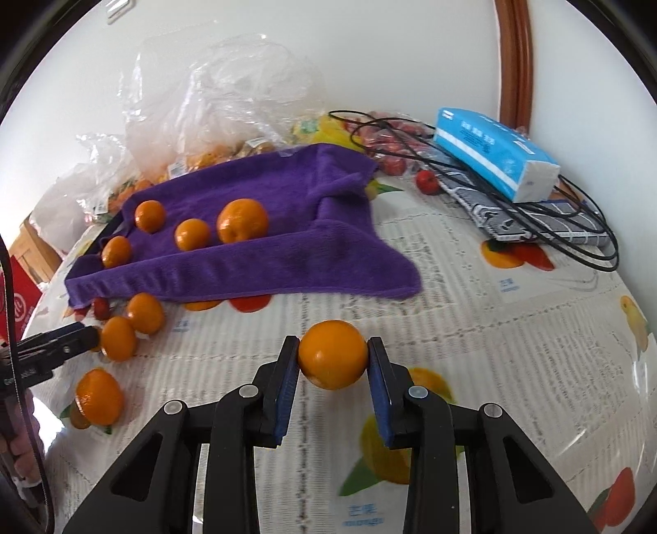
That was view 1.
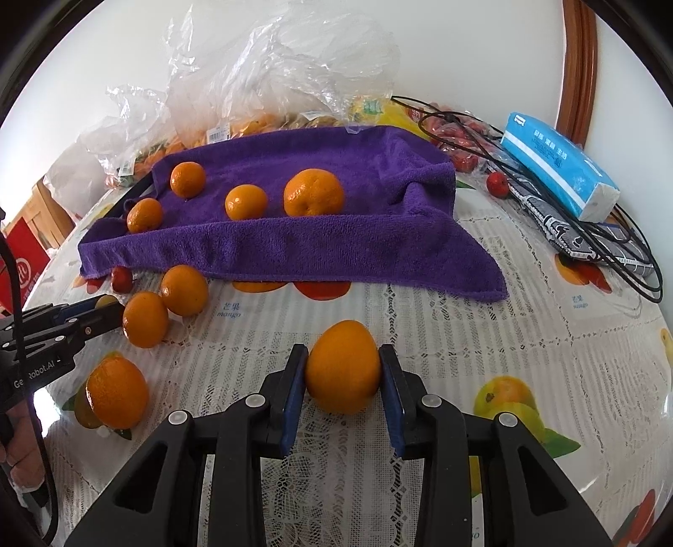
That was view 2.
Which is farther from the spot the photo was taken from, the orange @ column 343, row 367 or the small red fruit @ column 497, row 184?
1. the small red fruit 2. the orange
1. the small red fruit

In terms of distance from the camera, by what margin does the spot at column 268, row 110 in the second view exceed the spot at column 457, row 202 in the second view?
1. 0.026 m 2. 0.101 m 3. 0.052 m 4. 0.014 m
2. 0.101 m

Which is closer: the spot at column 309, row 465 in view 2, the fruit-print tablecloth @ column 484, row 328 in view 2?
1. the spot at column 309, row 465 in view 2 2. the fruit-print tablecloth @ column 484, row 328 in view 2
1. the spot at column 309, row 465 in view 2

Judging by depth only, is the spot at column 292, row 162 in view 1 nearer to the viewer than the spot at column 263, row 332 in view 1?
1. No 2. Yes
1. No

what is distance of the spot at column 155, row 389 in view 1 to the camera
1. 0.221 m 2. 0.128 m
2. 0.128 m

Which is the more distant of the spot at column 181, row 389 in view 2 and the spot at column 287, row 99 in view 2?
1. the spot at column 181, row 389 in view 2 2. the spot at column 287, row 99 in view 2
2. the spot at column 287, row 99 in view 2

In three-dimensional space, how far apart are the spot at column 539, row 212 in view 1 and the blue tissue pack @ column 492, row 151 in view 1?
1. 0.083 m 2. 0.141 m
1. 0.083 m

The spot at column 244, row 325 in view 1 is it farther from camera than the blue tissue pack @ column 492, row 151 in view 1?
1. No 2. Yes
1. No

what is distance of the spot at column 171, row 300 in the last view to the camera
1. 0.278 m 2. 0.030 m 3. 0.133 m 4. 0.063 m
3. 0.133 m

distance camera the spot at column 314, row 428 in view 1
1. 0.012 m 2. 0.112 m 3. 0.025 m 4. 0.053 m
2. 0.112 m

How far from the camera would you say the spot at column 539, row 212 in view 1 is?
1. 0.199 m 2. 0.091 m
1. 0.199 m

